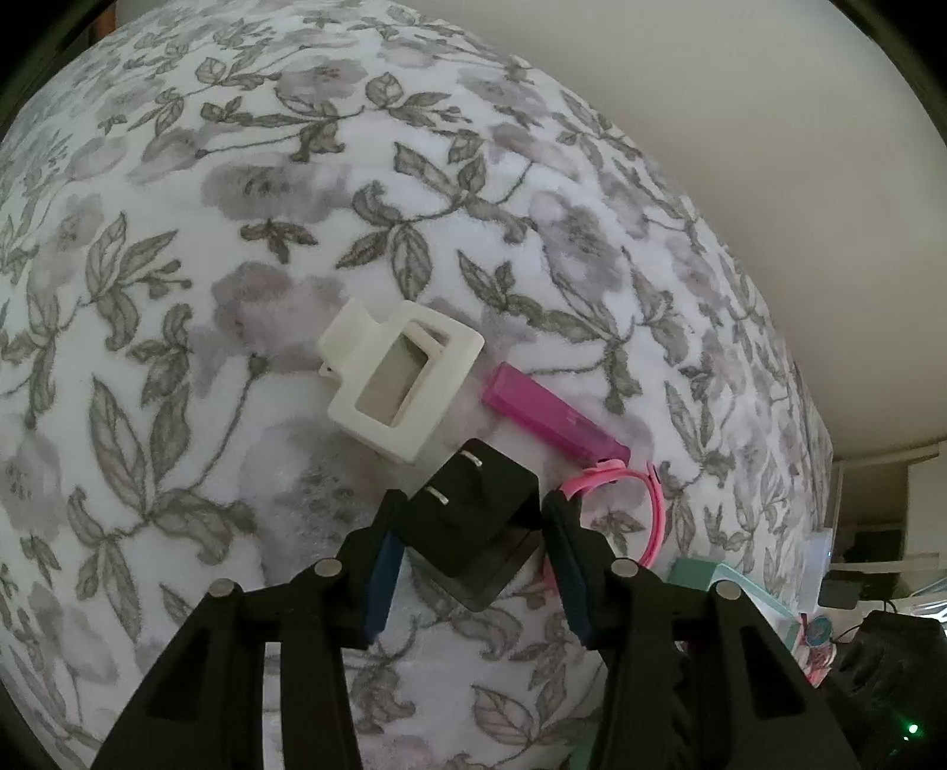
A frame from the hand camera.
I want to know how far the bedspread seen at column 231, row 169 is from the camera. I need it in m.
0.125 meters
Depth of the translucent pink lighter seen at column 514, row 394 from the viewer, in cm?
15.3 centimeters
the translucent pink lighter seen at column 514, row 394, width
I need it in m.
0.020 meters
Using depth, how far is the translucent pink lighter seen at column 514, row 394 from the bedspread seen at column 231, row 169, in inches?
7.2 inches
